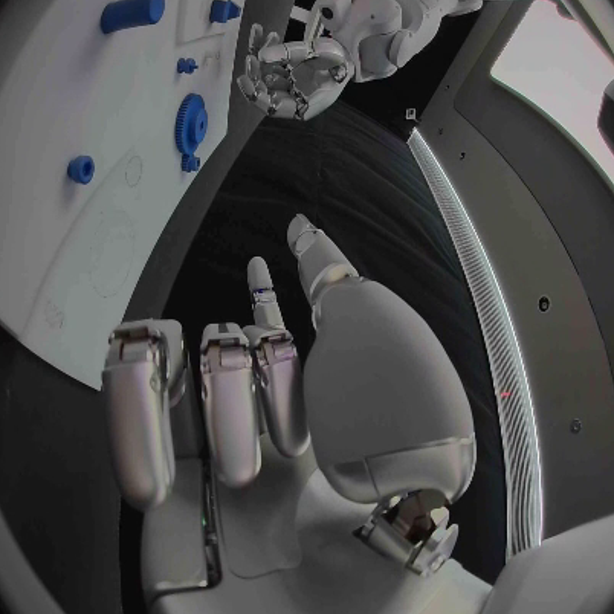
**Question:** Find the distance between point (489, 231) and the camera. Tell me briefly.
**Answer:** Point (489, 231) appears at a camera distance of 1.28 metres.

**Question:** Find the distance between point (419, 277) and the camera. Tell me briefly.
**Answer:** Point (419, 277) appears at a camera distance of 1.16 metres.

**Question:** Find the distance between point (469, 225) and the camera. Tell me briefly.
**Answer:** Point (469, 225) appears at a camera distance of 1.49 metres.

**Question:** Find the distance between point (492, 278) and the camera. Tell me briefly.
**Answer:** Point (492, 278) appears at a camera distance of 1.25 metres.

**Question:** Find the distance between point (407, 135) and the camera. Tell me briefly.
**Answer:** Point (407, 135) appears at a camera distance of 2.34 metres.

